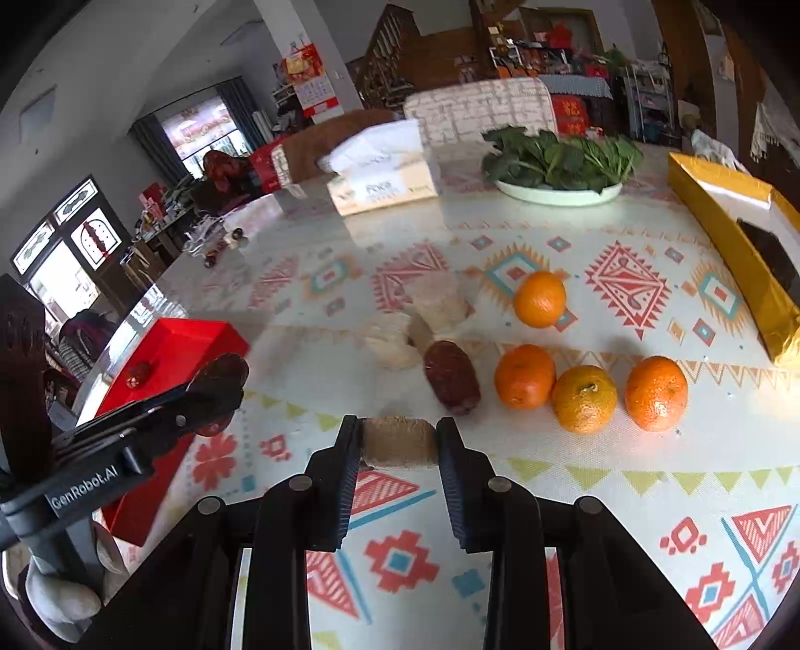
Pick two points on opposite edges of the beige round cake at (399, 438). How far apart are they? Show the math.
Physical size ~ 2.0 cm
Endpoints: (399, 415), (399, 467)
Apparent size = 467 - 415 = 52 px
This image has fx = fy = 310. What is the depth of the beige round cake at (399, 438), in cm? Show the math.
Depth = focal length * physical size / apparent size = 310 * 2.0 / 52 = 11.9 cm
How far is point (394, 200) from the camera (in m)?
0.369
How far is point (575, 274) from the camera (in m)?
0.200
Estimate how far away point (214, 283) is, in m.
0.444
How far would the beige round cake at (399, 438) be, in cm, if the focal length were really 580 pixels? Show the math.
Depth = focal length * physical size / apparent size = 580 * 2.0 / 52 = 22.3 cm
